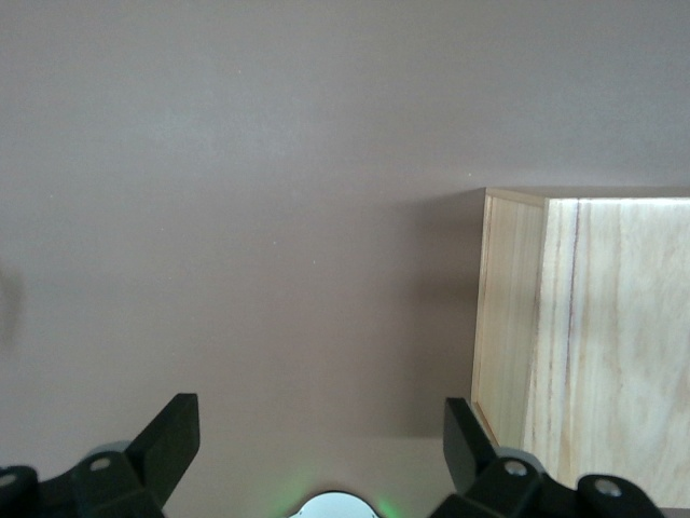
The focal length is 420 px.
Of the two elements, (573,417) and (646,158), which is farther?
(646,158)

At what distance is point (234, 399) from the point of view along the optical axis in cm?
68.8

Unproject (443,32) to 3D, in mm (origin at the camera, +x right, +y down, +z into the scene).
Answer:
(128, -311, 559)

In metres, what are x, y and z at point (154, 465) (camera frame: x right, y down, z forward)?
(-0.055, 0.057, 0.118)

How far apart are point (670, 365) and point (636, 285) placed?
97mm

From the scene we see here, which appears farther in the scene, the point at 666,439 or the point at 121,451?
the point at 666,439

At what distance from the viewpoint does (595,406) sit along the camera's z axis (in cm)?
44.0

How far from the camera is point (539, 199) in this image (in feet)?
1.373

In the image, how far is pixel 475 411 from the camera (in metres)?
0.656

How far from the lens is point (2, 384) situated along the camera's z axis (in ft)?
2.286

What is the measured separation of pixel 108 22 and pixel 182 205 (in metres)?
0.265

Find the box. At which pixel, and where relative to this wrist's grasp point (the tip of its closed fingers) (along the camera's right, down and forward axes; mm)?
(583,346), offset (252, 23, 261)

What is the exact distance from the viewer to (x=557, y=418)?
1.453ft

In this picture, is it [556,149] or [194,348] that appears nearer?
[556,149]

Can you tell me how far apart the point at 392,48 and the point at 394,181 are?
17.9 centimetres

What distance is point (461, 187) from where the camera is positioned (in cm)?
60.2

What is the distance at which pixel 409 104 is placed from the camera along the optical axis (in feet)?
1.904

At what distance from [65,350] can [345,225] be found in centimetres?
50.5
